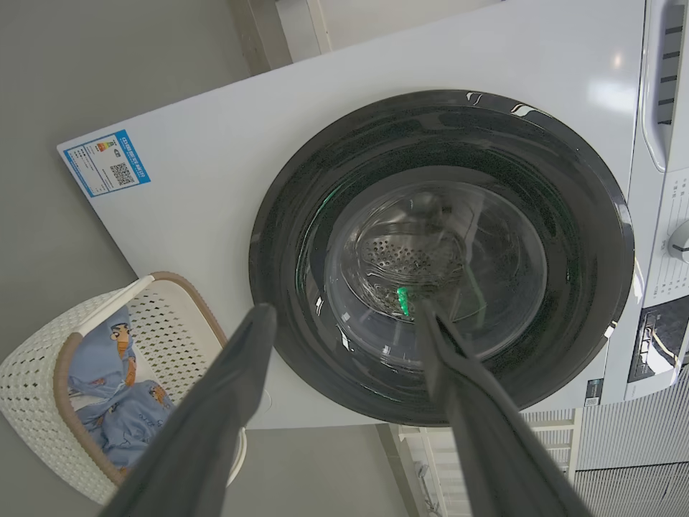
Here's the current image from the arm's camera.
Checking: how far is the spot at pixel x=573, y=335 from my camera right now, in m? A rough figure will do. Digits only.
0.43
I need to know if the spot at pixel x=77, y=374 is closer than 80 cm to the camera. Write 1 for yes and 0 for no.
1
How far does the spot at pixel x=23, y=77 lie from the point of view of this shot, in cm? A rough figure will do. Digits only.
43
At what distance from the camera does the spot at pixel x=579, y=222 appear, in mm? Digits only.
364
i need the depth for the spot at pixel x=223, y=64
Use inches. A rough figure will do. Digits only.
35
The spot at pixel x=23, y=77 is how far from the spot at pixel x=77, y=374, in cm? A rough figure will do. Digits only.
38
